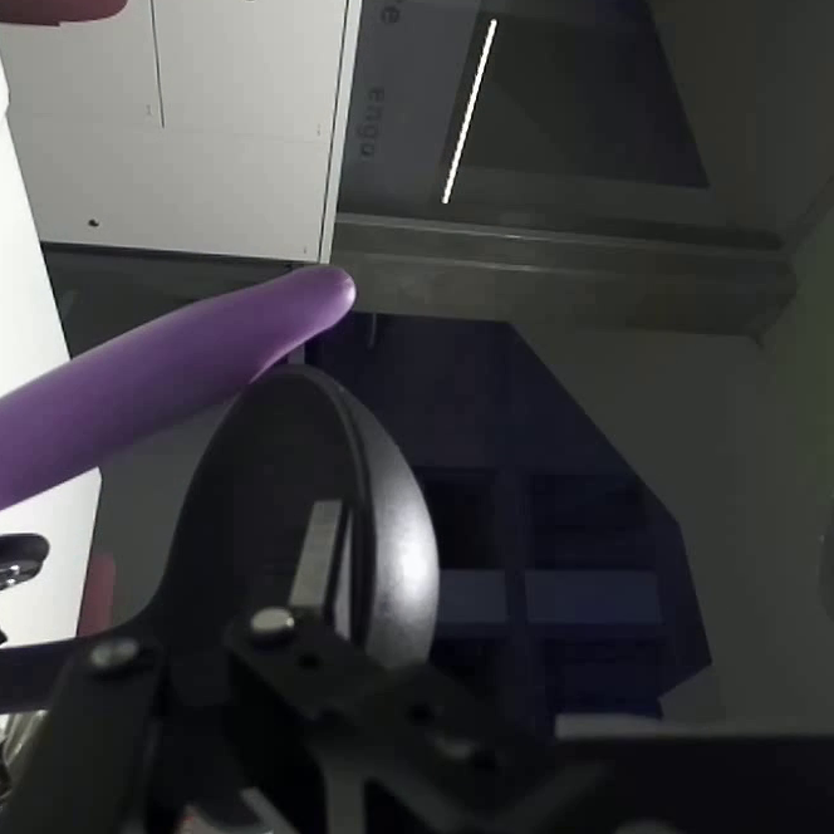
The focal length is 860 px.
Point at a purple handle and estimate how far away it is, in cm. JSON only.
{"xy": [175, 366], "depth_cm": 18.9}
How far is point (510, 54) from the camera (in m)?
3.42
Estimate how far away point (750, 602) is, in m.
3.37
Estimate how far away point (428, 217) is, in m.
2.80
